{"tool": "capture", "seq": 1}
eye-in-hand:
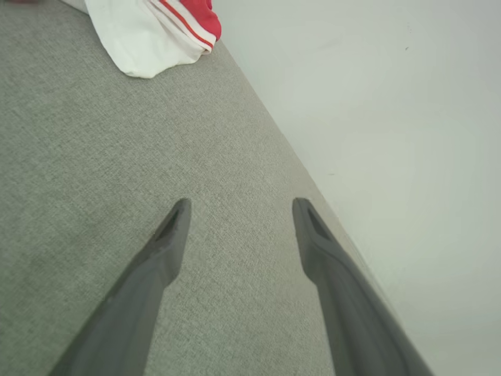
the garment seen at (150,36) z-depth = 210 mm
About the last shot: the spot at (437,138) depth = 561 mm
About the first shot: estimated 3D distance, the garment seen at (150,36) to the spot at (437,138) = 602 mm
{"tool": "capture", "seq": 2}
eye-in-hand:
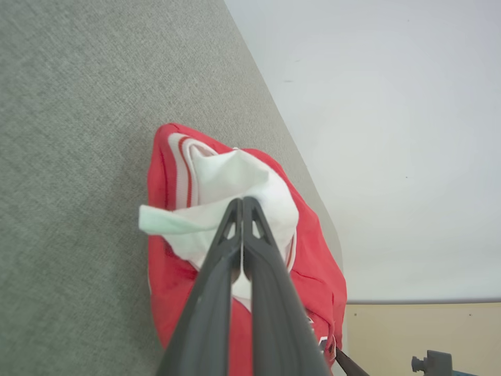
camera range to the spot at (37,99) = 108 mm
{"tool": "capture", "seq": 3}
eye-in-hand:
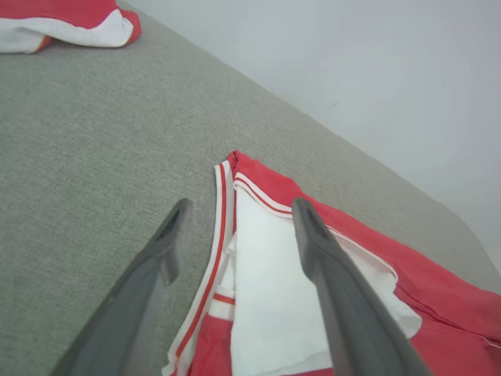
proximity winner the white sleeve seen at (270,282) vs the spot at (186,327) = the spot at (186,327)
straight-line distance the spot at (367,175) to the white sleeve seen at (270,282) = 299 mm
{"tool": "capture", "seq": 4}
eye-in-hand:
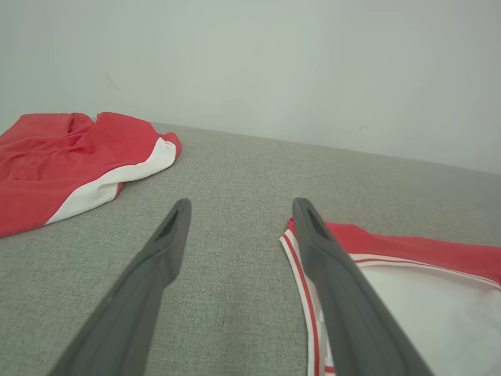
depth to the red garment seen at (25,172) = 254 mm
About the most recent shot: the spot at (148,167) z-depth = 294 mm
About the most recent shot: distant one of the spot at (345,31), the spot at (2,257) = the spot at (345,31)
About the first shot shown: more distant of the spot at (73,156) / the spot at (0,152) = the spot at (73,156)
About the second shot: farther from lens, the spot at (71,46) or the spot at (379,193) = the spot at (379,193)
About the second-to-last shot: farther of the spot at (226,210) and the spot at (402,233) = the spot at (402,233)
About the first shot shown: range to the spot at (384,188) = 649 mm
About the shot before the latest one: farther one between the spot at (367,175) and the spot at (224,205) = the spot at (367,175)
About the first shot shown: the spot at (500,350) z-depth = 871 mm
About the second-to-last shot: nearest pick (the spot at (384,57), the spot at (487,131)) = the spot at (384,57)
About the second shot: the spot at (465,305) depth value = 856 mm
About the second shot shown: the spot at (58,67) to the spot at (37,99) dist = 20 mm
